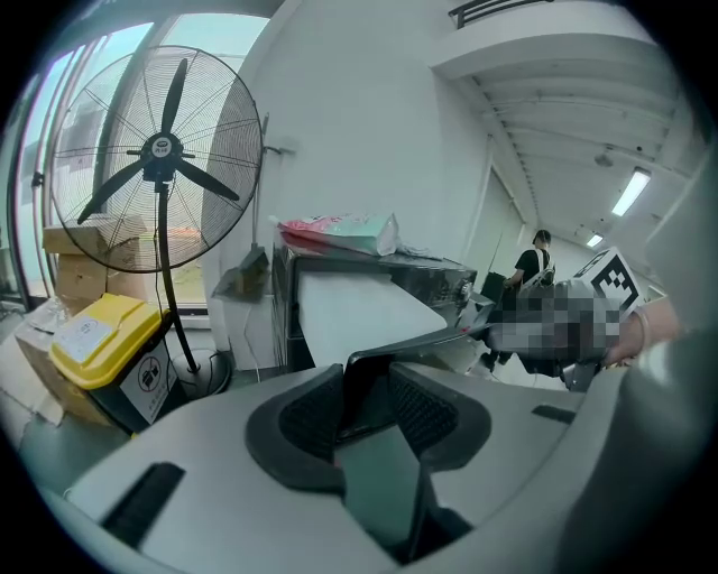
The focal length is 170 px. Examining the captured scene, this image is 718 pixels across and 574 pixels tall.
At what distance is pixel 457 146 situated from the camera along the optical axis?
118.8cm

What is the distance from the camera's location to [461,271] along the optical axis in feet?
1.415

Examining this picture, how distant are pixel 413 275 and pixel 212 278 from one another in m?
0.955

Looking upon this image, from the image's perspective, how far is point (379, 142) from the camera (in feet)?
2.881

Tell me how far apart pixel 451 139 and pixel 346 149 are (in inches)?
42.50

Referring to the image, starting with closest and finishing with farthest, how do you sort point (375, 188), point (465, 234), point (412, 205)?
point (375, 188)
point (412, 205)
point (465, 234)

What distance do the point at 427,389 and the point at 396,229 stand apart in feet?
1.235

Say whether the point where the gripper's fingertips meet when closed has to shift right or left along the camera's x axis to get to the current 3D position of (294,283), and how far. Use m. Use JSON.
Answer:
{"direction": "left", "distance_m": 0.101}

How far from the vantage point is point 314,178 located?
2.653 ft

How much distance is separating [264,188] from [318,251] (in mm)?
739

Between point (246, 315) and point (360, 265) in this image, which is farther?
point (246, 315)

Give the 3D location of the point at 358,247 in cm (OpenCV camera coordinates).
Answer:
(-0.3, -6.5, 29.5)

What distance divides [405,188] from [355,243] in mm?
1085

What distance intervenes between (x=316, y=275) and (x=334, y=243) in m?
0.090

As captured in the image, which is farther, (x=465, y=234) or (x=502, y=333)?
(x=465, y=234)

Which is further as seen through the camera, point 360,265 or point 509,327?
point 360,265

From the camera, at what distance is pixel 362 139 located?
2.706ft

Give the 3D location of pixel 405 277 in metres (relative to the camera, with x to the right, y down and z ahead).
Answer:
(0.086, -0.012, 0.314)

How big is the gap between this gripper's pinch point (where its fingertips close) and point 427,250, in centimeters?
46.2

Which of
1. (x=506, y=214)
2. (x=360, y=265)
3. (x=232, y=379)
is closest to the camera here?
(x=360, y=265)

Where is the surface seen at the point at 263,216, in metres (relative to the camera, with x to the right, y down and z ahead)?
(-0.491, -0.339, 0.761)

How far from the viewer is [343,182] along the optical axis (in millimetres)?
892

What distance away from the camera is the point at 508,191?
236.4 cm

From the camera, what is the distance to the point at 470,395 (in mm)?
63

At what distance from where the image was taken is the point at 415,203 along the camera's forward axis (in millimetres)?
1216

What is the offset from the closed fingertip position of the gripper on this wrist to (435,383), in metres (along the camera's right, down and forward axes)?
(0.032, -0.001, -0.033)

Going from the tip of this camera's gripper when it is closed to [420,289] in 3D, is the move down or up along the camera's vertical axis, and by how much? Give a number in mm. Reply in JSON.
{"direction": "up", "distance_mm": 41}
